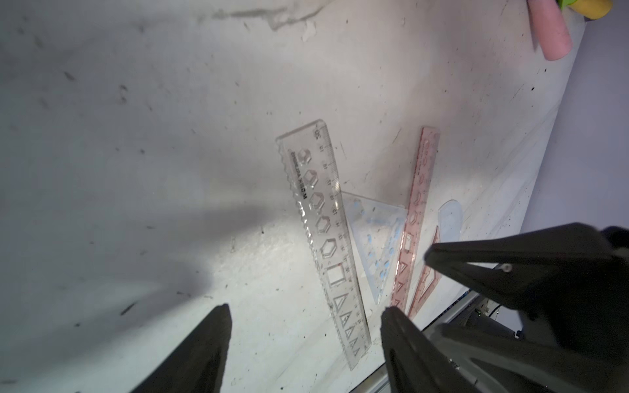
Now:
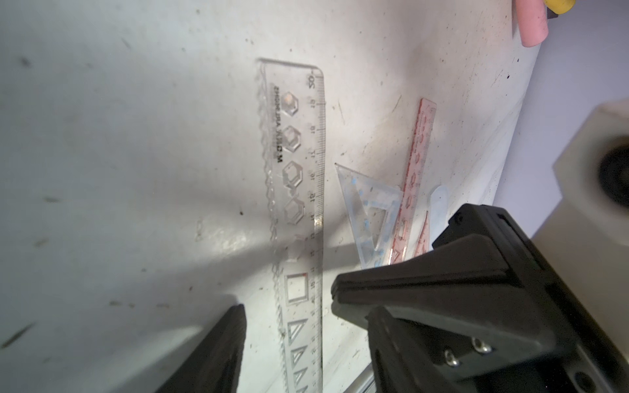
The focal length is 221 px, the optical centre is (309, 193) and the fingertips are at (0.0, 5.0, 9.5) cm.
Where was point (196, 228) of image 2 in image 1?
[231, 243]
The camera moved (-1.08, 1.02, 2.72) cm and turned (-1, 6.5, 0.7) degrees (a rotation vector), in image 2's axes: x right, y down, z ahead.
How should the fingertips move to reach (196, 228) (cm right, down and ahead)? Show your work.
Match in image 1: (231, 243)
Lens distortion: small, but non-square pixels can throw off triangulation
Depth by eye ≈ 7.6 cm
Right of the camera = (x - centre x) * depth / focal length = (196 - 309) * 7.6 / 221 = -3.9 cm
Down from the camera = (y - centre y) * depth / focal length = (228 - 193) * 7.6 / 221 = 1.2 cm
Offset = (right, down, depth) - fingertips = (-3.9, 1.2, 7.6) - (0.0, 5.0, 9.5) = (-3.9, -3.8, -1.9) cm
Between the fingers? no
